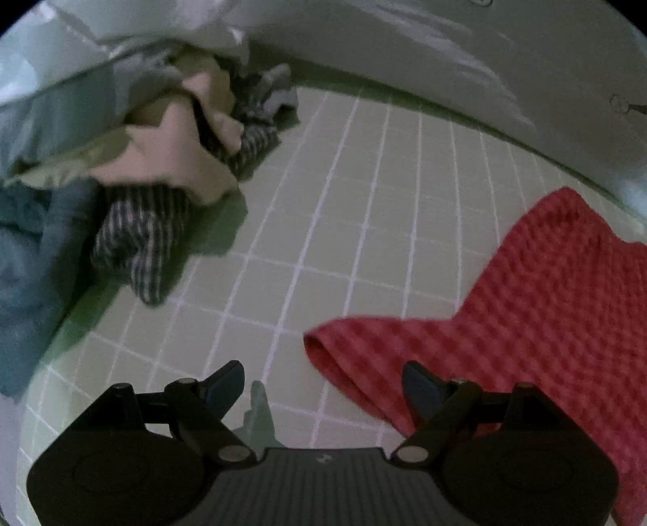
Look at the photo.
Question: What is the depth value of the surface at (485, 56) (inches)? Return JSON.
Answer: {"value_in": 8.4}

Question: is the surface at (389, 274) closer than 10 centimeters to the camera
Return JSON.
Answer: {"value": false}

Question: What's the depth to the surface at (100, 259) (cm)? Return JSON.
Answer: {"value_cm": 18.0}

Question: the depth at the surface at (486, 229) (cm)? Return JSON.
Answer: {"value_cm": 24.2}

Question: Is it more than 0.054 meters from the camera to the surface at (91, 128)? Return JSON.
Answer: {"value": true}

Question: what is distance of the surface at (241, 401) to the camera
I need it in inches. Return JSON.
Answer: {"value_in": 7.1}

